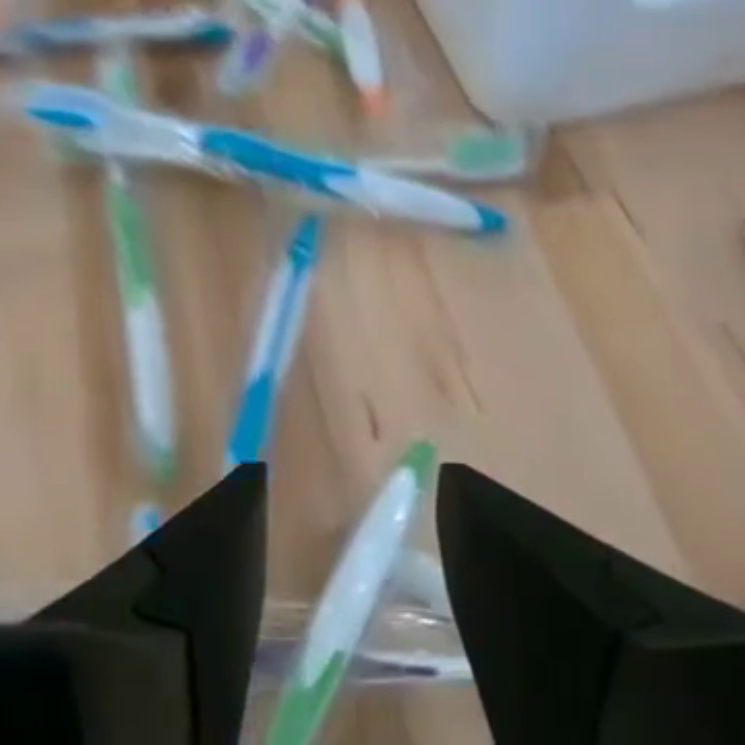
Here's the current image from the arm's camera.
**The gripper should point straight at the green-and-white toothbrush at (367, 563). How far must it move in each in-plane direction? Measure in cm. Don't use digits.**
right one centimetre / down six centimetres

